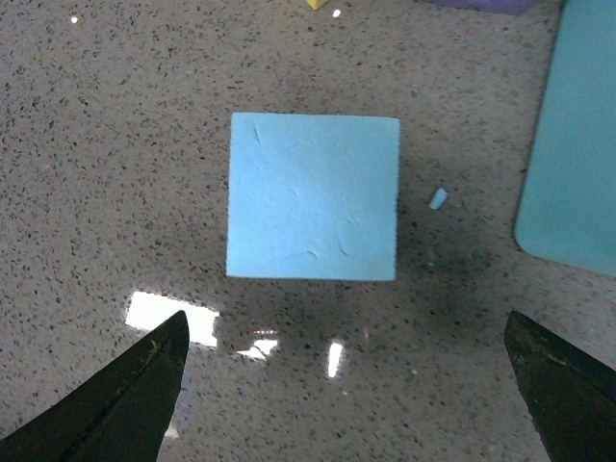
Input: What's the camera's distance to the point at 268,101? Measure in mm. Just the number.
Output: 193
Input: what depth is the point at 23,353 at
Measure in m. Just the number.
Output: 0.183
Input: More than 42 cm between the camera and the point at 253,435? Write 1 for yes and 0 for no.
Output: 0
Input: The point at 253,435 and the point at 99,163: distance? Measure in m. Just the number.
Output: 0.153
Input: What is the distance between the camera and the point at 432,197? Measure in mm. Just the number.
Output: 190
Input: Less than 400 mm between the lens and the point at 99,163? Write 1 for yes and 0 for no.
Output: 1
